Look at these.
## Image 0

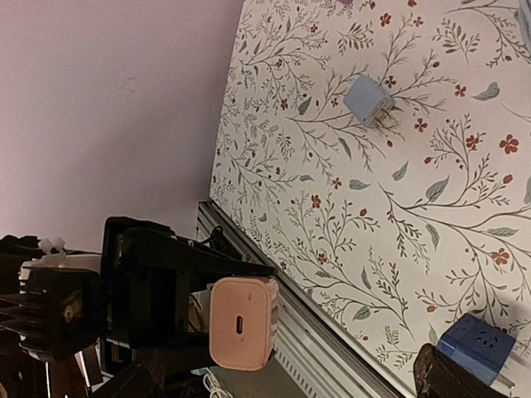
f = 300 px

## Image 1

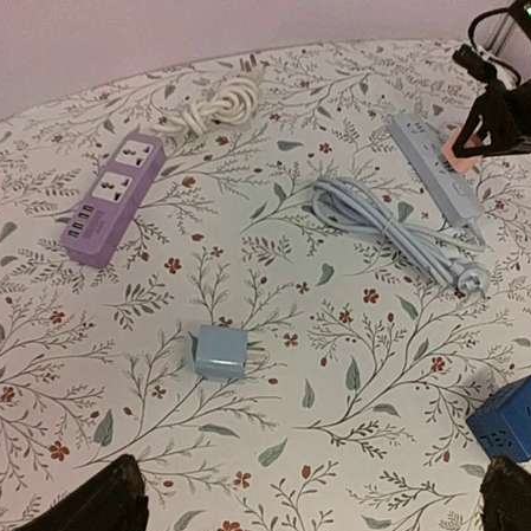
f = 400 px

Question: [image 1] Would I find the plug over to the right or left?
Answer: Right

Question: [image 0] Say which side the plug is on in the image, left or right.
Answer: Right

